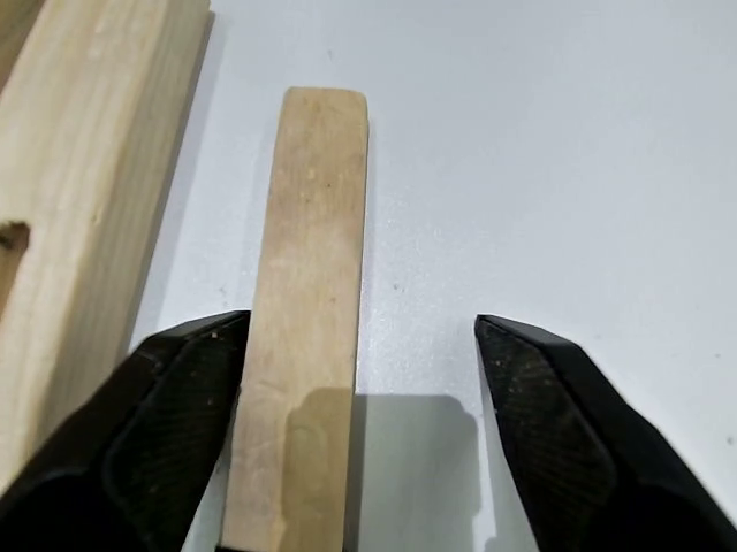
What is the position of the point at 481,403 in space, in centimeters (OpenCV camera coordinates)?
(3.3, 3.0, 10.0)

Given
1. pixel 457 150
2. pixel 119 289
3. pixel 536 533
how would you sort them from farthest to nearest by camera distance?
pixel 457 150 → pixel 119 289 → pixel 536 533

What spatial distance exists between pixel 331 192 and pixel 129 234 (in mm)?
58

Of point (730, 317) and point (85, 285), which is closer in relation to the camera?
point (85, 285)

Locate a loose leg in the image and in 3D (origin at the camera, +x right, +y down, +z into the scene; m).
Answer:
(81, 196), at (-0.073, -0.026, 0.089)

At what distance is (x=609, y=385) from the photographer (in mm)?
62

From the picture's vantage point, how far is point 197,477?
0.074 metres

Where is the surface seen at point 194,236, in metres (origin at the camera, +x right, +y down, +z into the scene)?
(-0.055, -0.020, 0.112)

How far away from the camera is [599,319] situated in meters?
0.109

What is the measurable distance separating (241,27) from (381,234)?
0.339 feet

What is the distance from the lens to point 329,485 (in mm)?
75

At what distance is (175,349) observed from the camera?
0.068 meters

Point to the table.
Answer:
(552, 137)

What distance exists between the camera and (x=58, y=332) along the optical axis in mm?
78

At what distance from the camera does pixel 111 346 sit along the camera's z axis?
0.094m

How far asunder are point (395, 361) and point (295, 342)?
0.033 meters

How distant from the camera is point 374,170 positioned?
12.1 cm

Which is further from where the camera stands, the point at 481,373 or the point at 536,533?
the point at 481,373

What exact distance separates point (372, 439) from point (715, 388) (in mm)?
104
